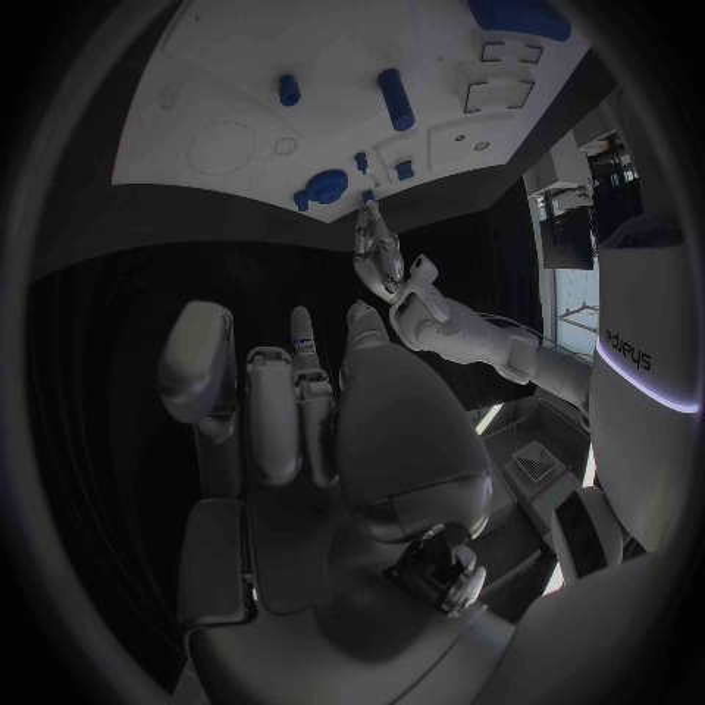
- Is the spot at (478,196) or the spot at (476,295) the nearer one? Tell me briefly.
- That's the spot at (478,196).
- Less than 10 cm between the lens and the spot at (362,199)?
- nope
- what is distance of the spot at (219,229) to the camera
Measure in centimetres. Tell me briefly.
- About 25.2 cm from the camera.
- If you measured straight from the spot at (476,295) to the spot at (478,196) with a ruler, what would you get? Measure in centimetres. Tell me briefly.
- Looks like 56.8 cm.
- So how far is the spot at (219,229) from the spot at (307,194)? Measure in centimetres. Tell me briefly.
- About 15.2 cm, straight-line.
